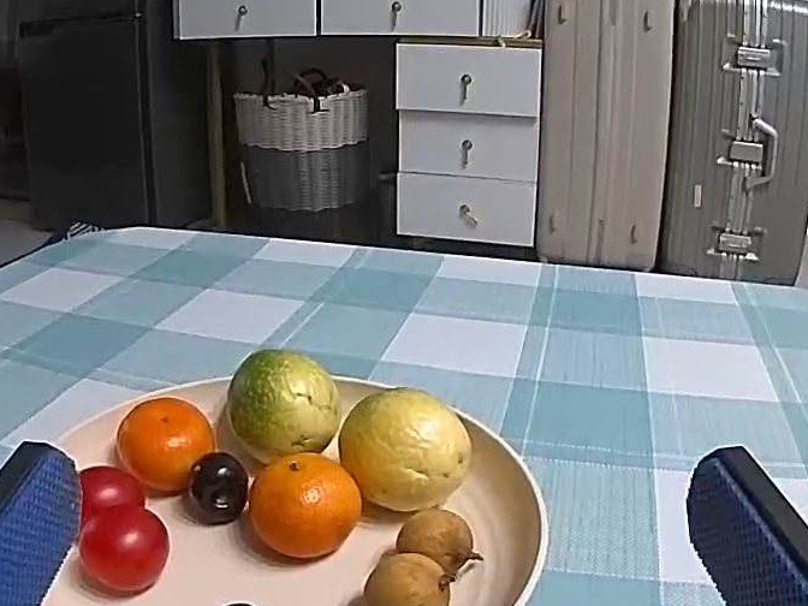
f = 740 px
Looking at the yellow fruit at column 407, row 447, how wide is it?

0.050 m.

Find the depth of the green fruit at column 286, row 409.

0.297 m.

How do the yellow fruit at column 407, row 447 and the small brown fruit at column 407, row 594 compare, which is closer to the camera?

The small brown fruit.

